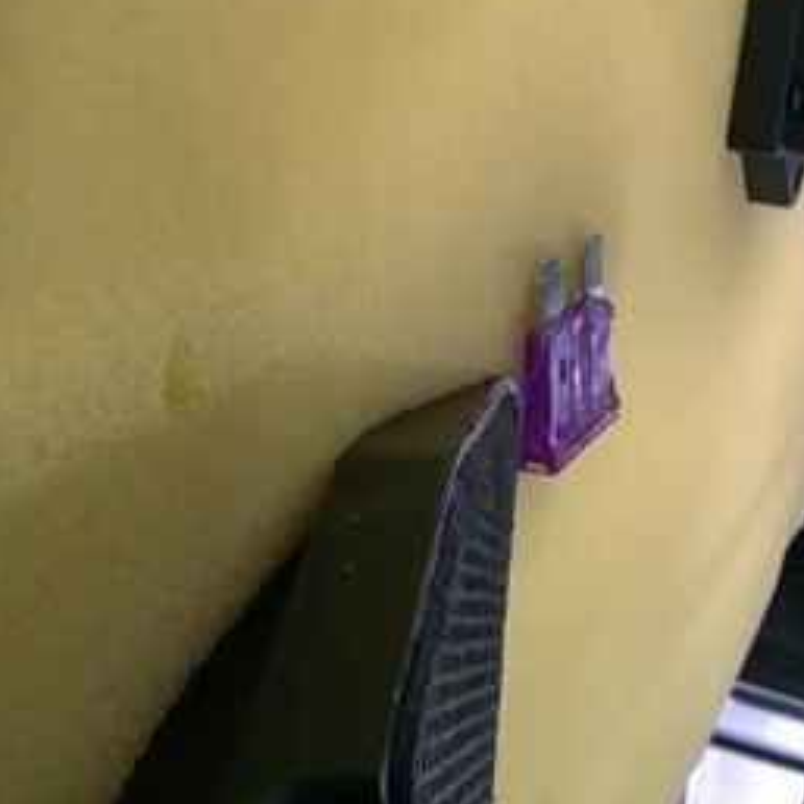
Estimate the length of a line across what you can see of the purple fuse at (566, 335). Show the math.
Actual size ≈ 2.0 cm
Edge pixels: (564, 262), (572, 462)
Apparent size = √((572 - 564)² + (462 - 262)²) = 200 px
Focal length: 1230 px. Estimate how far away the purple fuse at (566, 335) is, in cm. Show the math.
Depth = focal length · actual size / apparent size = 1230 · 2.0 / 200 = 12.3 cm
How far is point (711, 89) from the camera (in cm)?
16.9
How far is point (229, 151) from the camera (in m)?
0.07
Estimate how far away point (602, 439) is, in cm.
15.1
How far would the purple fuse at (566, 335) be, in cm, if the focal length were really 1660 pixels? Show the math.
Depth = focal length · actual size / apparent size = 1660 · 2.0 / 200 = 16.6 cm
